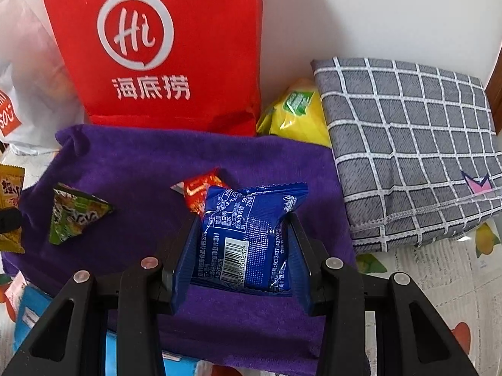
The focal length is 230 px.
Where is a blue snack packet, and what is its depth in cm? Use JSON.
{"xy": [242, 244], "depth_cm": 10.1}
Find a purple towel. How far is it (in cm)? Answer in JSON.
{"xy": [128, 167], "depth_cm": 26.0}
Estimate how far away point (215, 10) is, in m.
0.161
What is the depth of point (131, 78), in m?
0.215
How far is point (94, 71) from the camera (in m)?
0.210
